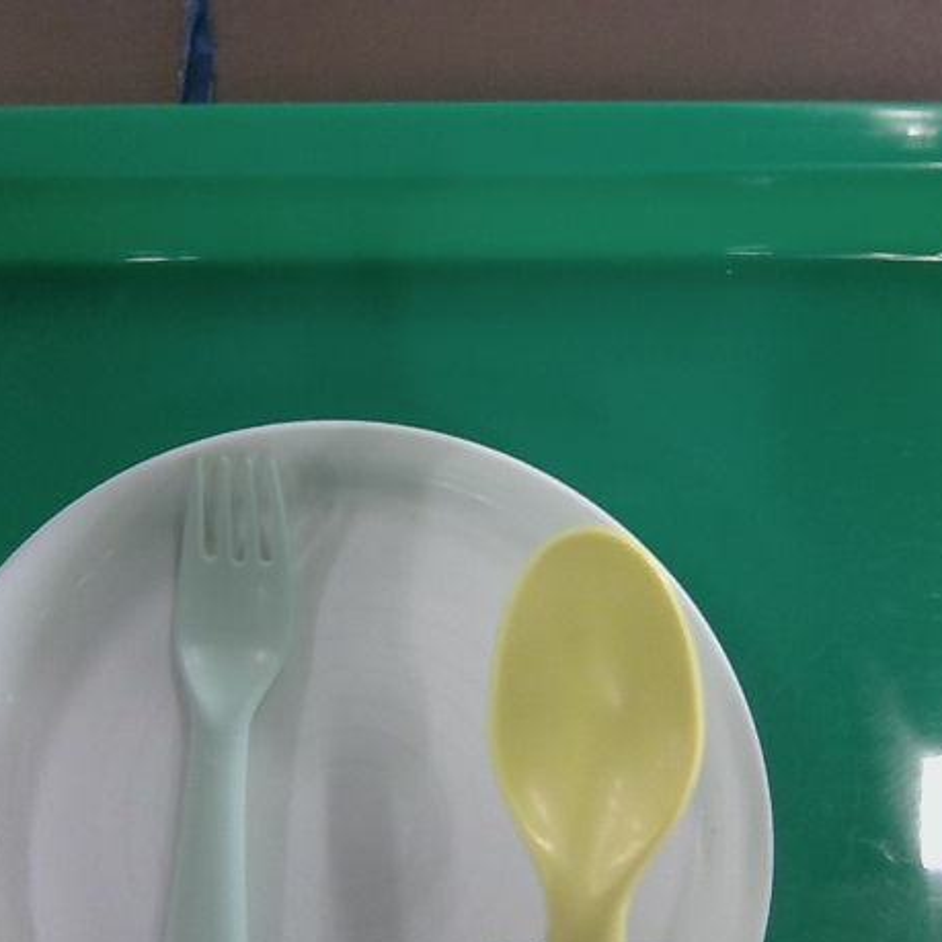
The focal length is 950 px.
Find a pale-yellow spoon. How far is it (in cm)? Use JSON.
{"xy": [598, 713], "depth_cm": 15.9}
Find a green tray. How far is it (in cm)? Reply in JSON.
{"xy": [838, 347], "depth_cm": 22.4}
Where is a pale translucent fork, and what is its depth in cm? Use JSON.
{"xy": [237, 565], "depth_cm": 21.1}
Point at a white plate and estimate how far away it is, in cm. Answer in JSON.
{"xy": [393, 873], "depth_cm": 21.8}
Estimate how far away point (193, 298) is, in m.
0.217
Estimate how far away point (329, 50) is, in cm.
21.9
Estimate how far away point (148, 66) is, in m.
0.217
